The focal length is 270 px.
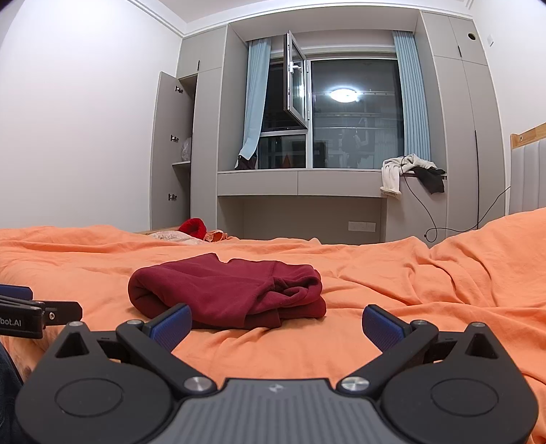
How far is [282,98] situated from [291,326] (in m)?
2.858

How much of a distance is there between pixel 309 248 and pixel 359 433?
77.7 centimetres

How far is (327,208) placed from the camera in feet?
8.054

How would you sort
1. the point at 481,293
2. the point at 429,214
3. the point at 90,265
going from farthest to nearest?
the point at 429,214 > the point at 90,265 > the point at 481,293

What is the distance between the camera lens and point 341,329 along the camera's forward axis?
29.3cm

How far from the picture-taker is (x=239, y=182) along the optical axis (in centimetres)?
219.2

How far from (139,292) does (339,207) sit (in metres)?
2.264

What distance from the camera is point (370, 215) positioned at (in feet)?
7.648

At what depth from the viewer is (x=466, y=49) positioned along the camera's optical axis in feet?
4.890

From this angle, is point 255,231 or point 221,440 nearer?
point 221,440

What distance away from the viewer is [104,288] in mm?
351

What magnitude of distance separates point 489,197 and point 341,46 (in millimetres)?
2140

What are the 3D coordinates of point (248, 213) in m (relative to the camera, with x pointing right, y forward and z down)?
(-0.252, 2.698, -0.088)

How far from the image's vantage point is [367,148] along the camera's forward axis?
2642mm

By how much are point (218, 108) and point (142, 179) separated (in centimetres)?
91.5

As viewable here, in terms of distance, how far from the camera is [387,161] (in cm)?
192.8

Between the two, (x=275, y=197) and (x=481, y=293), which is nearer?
(x=481, y=293)

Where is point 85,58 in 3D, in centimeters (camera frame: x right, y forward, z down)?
(-141.3, 135.6, -127.0)

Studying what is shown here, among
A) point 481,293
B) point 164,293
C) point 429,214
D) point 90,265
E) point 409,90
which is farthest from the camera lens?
point 409,90

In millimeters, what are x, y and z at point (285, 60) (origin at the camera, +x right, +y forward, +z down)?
(110, 2128, -1480)

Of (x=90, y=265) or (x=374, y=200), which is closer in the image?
(x=90, y=265)

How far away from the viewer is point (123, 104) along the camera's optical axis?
1835 millimetres

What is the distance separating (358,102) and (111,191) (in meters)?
2.589
